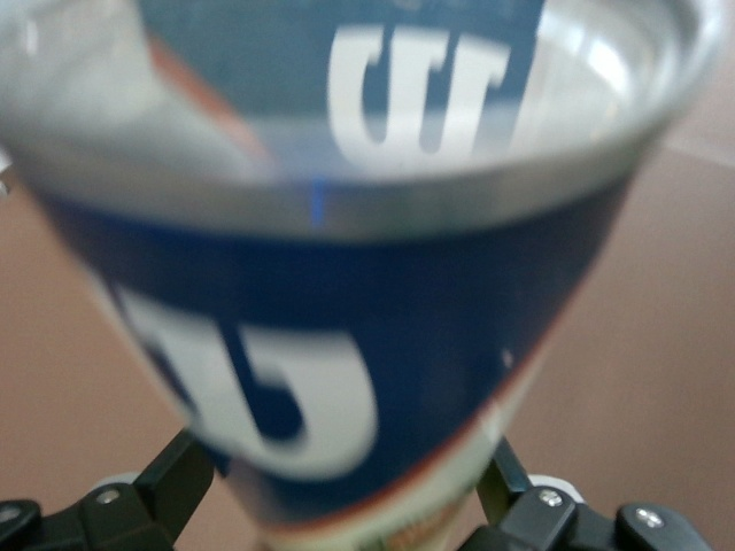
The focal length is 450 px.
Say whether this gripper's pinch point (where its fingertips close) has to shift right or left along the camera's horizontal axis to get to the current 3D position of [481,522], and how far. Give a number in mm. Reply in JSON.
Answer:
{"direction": "right", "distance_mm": 60}

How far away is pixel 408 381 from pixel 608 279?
7.42 inches

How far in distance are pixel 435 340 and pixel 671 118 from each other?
40.9 cm

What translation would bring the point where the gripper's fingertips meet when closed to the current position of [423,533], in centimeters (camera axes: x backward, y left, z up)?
(-0.7, -3.1, -3.6)

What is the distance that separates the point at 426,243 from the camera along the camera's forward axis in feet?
0.756

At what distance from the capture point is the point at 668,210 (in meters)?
0.343

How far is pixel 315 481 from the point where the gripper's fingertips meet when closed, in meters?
0.017

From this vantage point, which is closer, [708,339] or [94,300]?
[708,339]

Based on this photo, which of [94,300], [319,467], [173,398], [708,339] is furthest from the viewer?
[94,300]

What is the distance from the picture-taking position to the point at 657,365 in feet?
0.818

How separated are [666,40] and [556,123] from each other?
300 mm

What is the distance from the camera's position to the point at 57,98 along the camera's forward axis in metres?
0.331

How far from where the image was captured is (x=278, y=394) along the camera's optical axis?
0.160 metres

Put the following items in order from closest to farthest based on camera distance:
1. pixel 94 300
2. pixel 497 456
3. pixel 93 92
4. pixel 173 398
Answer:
1. pixel 497 456
2. pixel 173 398
3. pixel 94 300
4. pixel 93 92

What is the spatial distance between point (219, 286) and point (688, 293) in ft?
0.942

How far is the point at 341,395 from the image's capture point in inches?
6.35

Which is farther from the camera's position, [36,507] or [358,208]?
[358,208]

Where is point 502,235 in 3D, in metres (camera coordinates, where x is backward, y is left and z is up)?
(-0.275, -0.081, 0.028)

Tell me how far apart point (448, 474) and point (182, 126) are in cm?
28.6

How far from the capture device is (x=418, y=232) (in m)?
0.238

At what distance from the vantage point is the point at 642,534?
0.091 meters

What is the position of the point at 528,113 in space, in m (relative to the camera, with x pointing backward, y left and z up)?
(-0.381, -0.136, 0.144)

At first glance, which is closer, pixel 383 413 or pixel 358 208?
pixel 383 413

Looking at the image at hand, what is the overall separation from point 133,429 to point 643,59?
607 millimetres

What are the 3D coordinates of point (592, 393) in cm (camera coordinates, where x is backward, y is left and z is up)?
(-23.8, -11.9, -6.1)

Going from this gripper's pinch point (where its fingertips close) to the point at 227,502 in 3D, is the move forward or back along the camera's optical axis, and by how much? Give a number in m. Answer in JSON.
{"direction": "forward", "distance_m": 0.037}

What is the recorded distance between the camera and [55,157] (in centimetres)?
29.9
